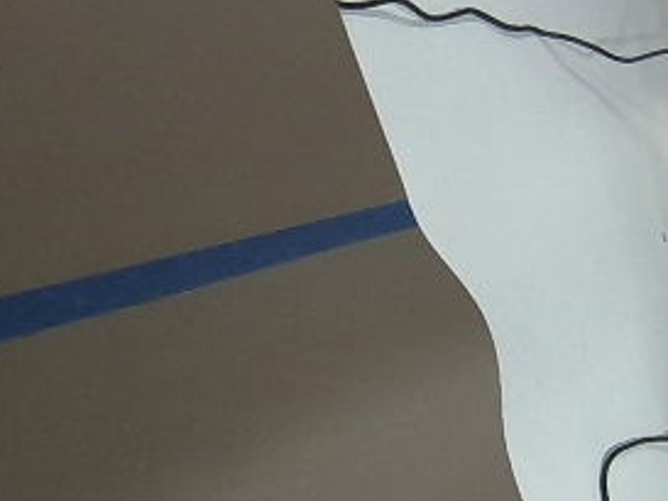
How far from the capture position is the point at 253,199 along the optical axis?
32.4cm

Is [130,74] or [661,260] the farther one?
[661,260]

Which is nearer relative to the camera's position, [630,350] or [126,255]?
[126,255]

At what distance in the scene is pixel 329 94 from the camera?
0.37 m

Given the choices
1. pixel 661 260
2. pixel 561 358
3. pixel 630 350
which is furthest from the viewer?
pixel 661 260

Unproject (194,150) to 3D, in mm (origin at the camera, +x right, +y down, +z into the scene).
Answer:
(-38, -27, 313)

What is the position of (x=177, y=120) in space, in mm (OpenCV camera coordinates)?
(-42, -35, 312)

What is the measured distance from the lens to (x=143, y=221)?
29.0 cm

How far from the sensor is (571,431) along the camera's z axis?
62.0 cm

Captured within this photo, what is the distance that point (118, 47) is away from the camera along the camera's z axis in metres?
0.30

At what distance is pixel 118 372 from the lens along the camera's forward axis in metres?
0.27

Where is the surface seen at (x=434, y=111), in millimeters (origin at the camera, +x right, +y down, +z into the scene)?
(54, -75, 621)

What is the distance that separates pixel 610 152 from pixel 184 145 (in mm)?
515

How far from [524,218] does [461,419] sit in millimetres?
312

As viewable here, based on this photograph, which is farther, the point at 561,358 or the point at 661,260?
the point at 661,260

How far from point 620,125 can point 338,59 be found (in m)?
0.46

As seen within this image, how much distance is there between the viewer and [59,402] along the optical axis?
253 mm

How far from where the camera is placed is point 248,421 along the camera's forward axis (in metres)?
0.29

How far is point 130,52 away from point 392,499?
14.5 centimetres

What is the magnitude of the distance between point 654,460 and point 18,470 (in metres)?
0.52

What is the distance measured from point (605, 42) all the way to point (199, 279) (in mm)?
592

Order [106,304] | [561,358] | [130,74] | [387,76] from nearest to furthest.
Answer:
1. [106,304]
2. [130,74]
3. [387,76]
4. [561,358]

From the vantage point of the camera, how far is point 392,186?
376 millimetres
